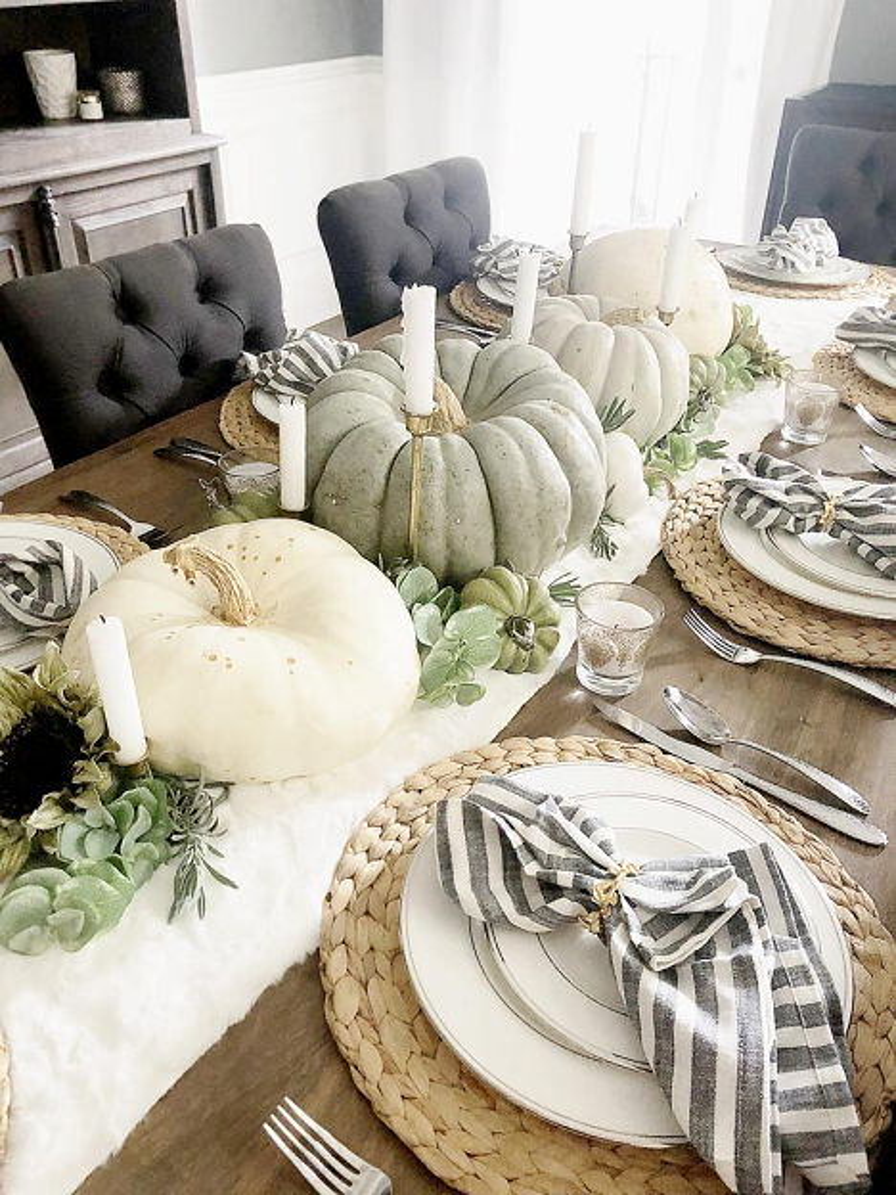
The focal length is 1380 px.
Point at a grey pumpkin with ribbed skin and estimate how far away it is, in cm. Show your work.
Pixel: (466, 470)
Opposite edges: (309, 450), (604, 470)
Apparent span = sqrt((604 - 309)^2 + (470 - 450)^2) = 296 px
True span: about 28.1 cm
Depth = focal length * true span / apparent span = 1380 * 28.1 / 296 = 131.0 cm
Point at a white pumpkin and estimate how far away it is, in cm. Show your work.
Pixel: (259, 650)
Opposite edges: (71, 627), (416, 673)
Apparent span = sqrt((416 - 71)^2 + (673 - 627)^2) = 348 px
True span: about 28.1 cm
Depth = focal length * true span / apparent span = 1380 * 28.1 / 348 = 111.4 cm
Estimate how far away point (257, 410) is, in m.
1.733
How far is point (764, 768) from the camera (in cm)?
117.1
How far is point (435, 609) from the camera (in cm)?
125.4
